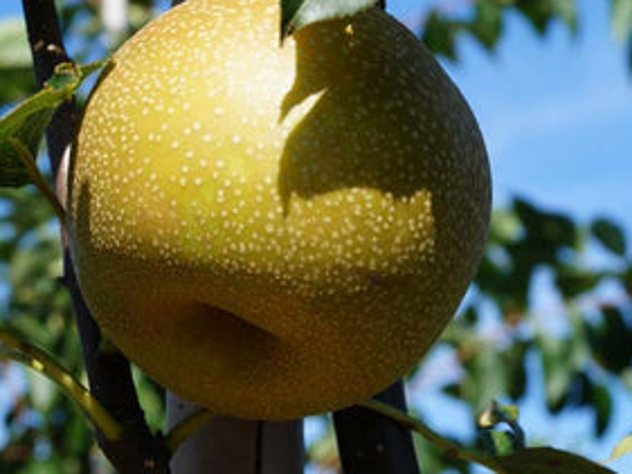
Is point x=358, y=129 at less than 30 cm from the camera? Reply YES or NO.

NO

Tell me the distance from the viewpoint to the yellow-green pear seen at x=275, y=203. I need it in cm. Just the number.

42.9

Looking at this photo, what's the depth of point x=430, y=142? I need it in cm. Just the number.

44.1

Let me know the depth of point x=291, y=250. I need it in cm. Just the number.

43.2

